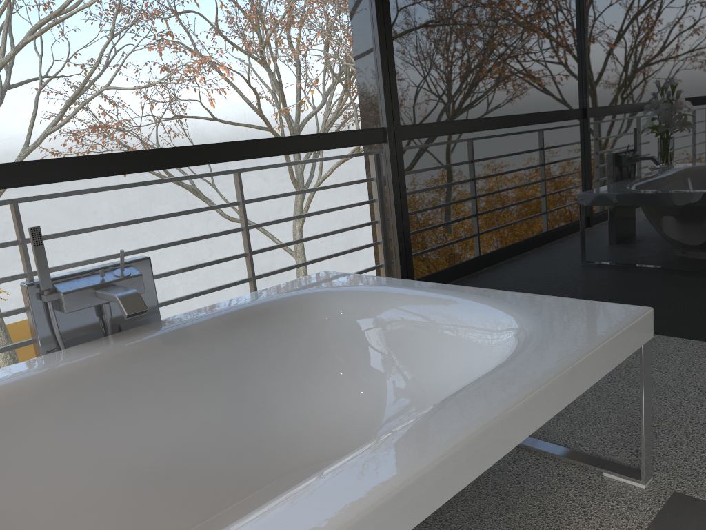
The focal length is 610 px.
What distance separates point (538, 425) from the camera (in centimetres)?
123

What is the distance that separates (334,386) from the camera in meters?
2.12

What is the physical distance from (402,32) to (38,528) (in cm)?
297

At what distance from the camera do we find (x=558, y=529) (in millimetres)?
1566

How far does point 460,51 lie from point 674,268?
152 cm

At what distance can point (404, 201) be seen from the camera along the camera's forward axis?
3.74 metres

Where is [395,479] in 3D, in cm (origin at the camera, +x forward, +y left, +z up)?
(96, -7, -35)

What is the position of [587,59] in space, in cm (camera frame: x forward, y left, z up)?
(278, -107, 91)

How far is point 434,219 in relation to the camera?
3607mm

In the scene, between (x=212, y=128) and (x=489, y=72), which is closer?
(x=489, y=72)

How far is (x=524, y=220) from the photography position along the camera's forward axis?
10.5 ft

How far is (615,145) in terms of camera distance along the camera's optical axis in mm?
2777

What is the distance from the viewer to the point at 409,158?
144 inches

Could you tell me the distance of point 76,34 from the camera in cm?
396

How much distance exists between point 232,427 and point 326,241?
333 cm

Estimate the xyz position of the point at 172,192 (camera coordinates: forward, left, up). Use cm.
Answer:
(424, 125, 46)

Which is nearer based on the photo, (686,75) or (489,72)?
(686,75)

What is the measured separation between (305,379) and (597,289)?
1.63m

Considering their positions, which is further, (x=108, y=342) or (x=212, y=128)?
(x=212, y=128)

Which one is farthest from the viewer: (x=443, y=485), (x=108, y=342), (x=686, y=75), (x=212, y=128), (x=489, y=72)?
(x=212, y=128)

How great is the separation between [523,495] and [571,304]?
1.82ft

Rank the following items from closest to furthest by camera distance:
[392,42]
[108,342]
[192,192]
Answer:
[108,342], [392,42], [192,192]

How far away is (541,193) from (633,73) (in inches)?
27.3
